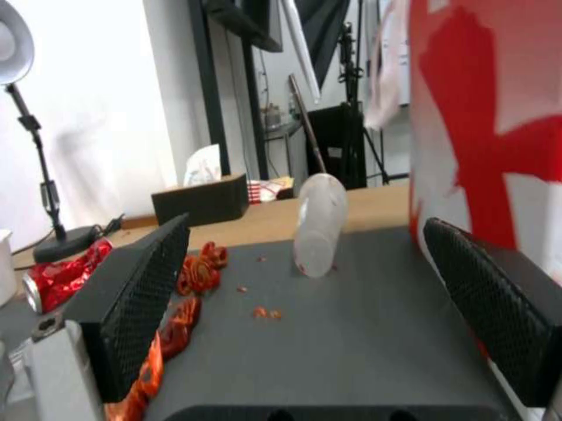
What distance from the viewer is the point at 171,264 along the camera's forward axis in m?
0.10

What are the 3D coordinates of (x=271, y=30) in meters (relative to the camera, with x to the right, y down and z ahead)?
(-0.048, -0.602, 1.258)

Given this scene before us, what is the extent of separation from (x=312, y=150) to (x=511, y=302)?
8.738 feet

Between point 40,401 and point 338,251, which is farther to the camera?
point 338,251

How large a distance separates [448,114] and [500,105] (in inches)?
2.22

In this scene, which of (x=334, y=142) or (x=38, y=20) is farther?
(x=334, y=142)

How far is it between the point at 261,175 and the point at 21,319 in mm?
1072

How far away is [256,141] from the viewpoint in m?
1.41

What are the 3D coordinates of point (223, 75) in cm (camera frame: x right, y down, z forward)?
(-24.3, -42.3, 117.5)

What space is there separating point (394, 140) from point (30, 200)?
2.54 m

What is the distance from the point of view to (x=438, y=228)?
111 mm

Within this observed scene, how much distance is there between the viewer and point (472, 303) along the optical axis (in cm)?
9.4

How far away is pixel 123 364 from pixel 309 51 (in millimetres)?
1245

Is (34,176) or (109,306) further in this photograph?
(34,176)

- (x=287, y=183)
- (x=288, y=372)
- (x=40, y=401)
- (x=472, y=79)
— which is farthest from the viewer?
(x=287, y=183)

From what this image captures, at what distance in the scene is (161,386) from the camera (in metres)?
0.29

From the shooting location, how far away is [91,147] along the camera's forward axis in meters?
0.85

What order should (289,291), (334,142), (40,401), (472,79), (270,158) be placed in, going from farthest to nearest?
(334,142) → (270,158) → (289,291) → (472,79) → (40,401)

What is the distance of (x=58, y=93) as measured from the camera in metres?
0.82

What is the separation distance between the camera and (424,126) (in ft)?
0.90

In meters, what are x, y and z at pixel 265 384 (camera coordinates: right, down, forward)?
(-0.016, 0.123, 0.268)

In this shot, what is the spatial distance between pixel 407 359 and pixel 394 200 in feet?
1.31

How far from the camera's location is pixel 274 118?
74.36 inches
